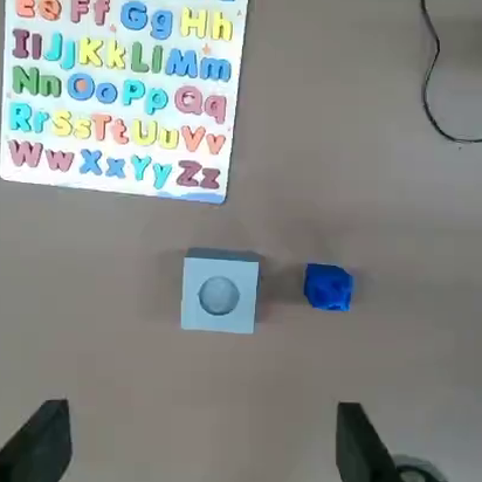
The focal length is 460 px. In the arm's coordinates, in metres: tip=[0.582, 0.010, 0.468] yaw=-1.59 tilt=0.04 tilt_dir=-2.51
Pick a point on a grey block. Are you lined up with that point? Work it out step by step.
Grey block: at (220, 290)
Spot straight below the gripper: (221, 244)
Error right in the picture ≈ -0.001 m
Error up in the picture ≈ -0.049 m
Picture right, in the arm's axes = (cos(yaw), sin(yaw)) = (cos(-1.59), sin(-1.59)) = (-0.019, -1.000)
Picture up, in the arm's axes = (-sin(yaw), cos(yaw)) = (1.000, -0.019)
Move = error right · picture right + error up · picture up = -0.001 · (-0.019, -1.000) + (-0.049) · (1.000, -0.019) = (-0.049, 0.002) m
New position = tip + move = (0.582, 0.010) + (-0.049, 0.002) = (0.533, 0.012) m
Distance to move = √((-0.049)² + 0.002²) = 0.049 m
Lined up (within 0.02 m)? 0.049 ≥ 0.02, so no
